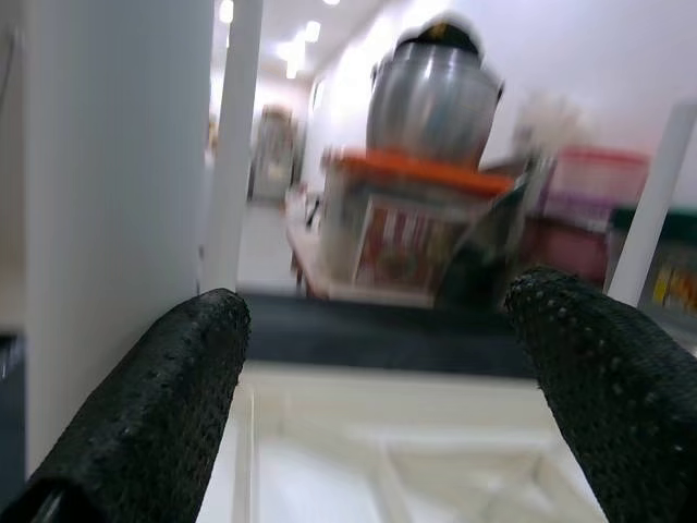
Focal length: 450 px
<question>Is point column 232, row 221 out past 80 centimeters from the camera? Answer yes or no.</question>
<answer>no</answer>
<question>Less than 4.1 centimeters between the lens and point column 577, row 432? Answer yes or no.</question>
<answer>no</answer>
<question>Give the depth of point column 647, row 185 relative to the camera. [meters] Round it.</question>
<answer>That's 0.55 meters.</answer>
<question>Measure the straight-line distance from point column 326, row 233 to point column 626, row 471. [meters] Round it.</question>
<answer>~0.99 meters</answer>
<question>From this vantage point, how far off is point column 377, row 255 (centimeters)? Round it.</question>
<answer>I'd say 97 centimeters.</answer>
